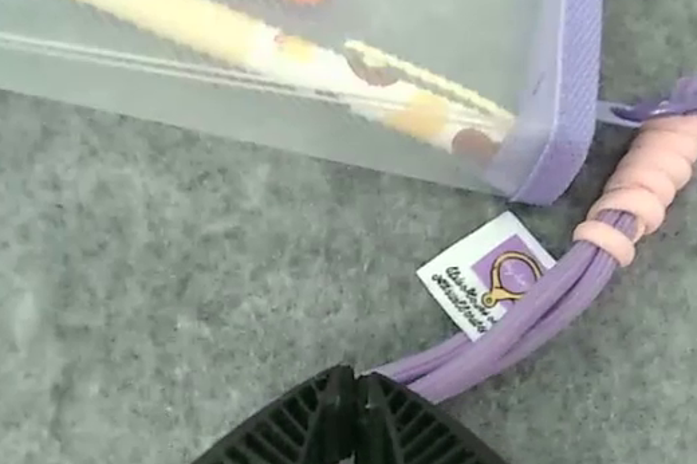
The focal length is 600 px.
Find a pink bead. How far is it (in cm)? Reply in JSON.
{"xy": [645, 173], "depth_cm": 14.5}
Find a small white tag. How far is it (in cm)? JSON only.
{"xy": [484, 275], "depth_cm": 14.7}
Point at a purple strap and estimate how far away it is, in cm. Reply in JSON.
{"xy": [527, 330], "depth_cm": 13.9}
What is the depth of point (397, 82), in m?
0.142
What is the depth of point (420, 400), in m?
0.115
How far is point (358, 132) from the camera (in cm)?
14.7
